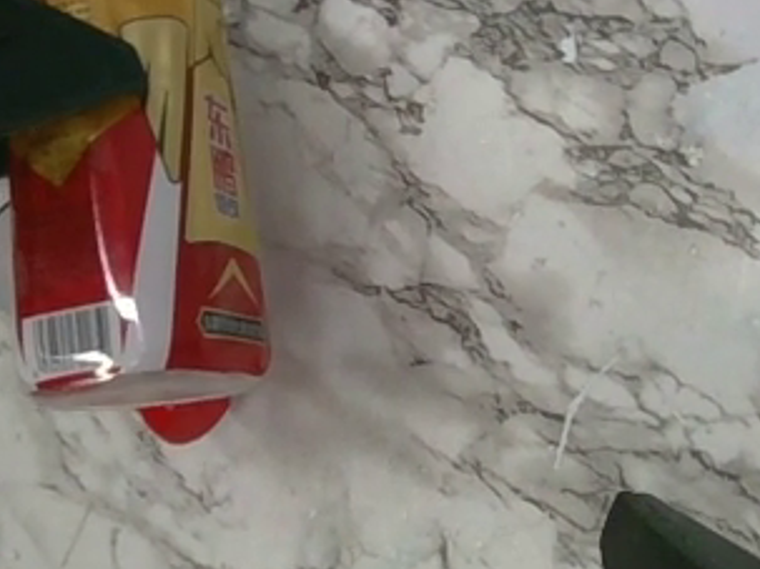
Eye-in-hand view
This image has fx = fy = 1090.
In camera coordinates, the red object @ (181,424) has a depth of 15.0 in.
